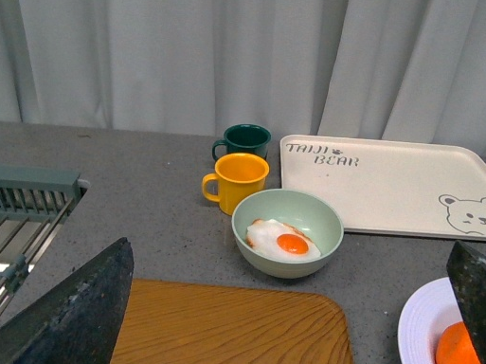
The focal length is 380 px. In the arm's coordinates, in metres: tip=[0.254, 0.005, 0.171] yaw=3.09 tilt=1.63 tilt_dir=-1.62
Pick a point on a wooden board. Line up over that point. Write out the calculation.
Wooden board: pixel (197, 343)
Spot straight below the gripper: below the image
Error right in the image ≈ -0.056 m
Error up in the image ≈ 0.169 m
Image right, in the arm's axes = (cos(yaw), sin(yaw)) = (cos(3.09), sin(3.09)) = (-0.999, 0.052)
Image up, in the arm's axes = (-sin(yaw), cos(yaw)) = (-0.052, -0.999)
Move = error right × image right + error up × image up = -0.056 × (-0.999, 0.052) + 0.169 × (-0.052, -0.999) = (0.047, -0.172) m
Goal = tip + move = (0.254, 0.005) + (0.047, -0.172) = (0.301, -0.167) m
Distance to move = √(0.047² + (-0.172)²) = 0.178 m
Lined up before the move (within 0.02 m)? 0.178 ≥ 0.02, so no
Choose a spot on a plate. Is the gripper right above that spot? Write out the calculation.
Plate: pixel (430, 310)
Spot straight below the gripper: below the image
Error right in the image ≈ 0.179 m
Error up in the image ≈ 0.201 m
Image right, in the arm's axes = (cos(yaw), sin(yaw)) = (cos(3.09), sin(3.09)) = (-0.999, 0.052)
Image up, in the arm's axes = (-sin(yaw), cos(yaw)) = (-0.052, -0.999)
Move = error right × image right + error up × image up = 0.179 × (-0.999, 0.052) + 0.201 × (-0.052, -0.999) = (-0.189, -0.191) m
Goal = tip + move = (0.254, 0.005) + (-0.189, -0.191) = (0.065, -0.186) m
Distance to move = √((-0.189)² + (-0.191)²) = 0.269 m
Lined up (within 0.02 m)? 0.269 ≥ 0.02, so no
